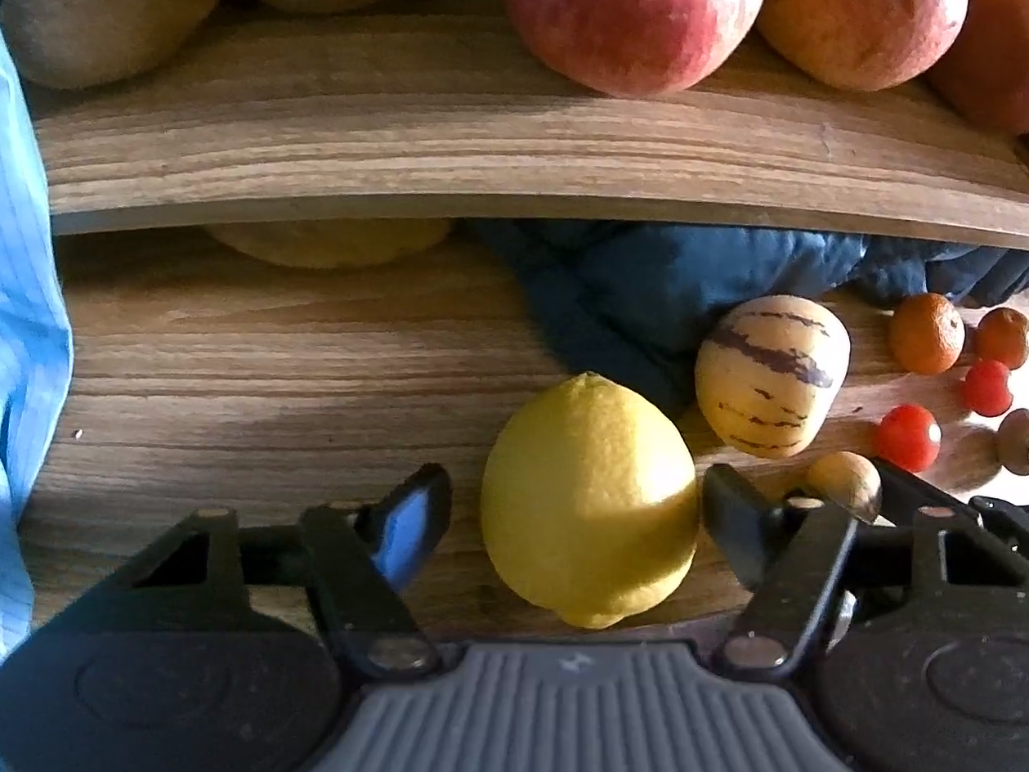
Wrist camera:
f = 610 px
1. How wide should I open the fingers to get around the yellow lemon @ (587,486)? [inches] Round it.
2
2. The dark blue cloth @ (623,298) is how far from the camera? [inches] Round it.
7
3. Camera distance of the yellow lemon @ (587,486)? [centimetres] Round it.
12
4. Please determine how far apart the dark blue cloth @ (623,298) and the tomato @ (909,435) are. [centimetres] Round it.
12
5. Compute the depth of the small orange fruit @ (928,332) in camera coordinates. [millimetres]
201
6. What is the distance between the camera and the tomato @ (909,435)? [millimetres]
190
